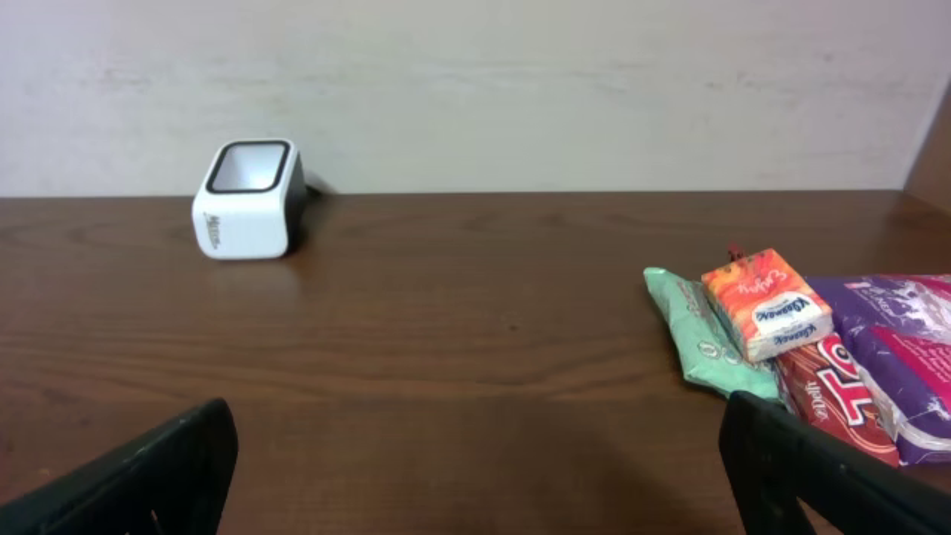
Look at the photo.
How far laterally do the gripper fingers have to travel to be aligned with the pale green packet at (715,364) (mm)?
157 millimeters right
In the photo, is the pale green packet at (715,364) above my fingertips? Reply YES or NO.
YES
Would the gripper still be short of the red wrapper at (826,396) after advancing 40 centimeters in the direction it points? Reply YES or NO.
NO
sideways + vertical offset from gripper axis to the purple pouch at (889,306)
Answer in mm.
274 millimeters right and 84 millimeters down
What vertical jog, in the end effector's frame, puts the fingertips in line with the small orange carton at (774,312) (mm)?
84 millimeters down
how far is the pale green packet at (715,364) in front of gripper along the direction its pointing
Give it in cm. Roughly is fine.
approximately 19 centimeters
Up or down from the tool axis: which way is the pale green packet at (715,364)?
down
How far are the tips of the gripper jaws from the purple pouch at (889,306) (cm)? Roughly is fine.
approximately 35 centimeters
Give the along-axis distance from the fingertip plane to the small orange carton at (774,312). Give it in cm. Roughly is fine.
approximately 20 centimeters
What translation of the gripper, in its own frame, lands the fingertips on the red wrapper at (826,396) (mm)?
207 millimeters right, 114 millimeters down and 152 millimeters forward
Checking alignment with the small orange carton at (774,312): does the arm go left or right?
right
